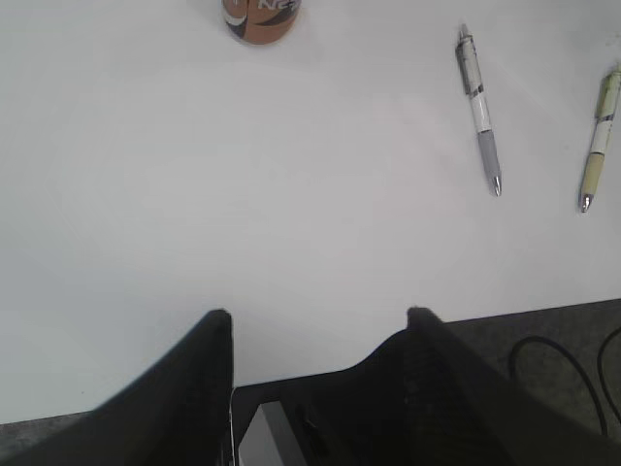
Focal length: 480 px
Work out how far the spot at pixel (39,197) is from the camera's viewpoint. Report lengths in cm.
About 32.6 centimetres.

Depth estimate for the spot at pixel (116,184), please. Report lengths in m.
The camera is 0.338 metres from the spot at pixel (116,184).

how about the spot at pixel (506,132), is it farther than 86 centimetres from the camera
no

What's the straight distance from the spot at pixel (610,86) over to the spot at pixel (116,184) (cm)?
Roughly 43.4 centimetres in a straight line.

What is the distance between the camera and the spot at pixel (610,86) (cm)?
Close to 44.0 centimetres.

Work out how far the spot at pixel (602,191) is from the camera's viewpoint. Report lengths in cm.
That's 43.0 centimetres.

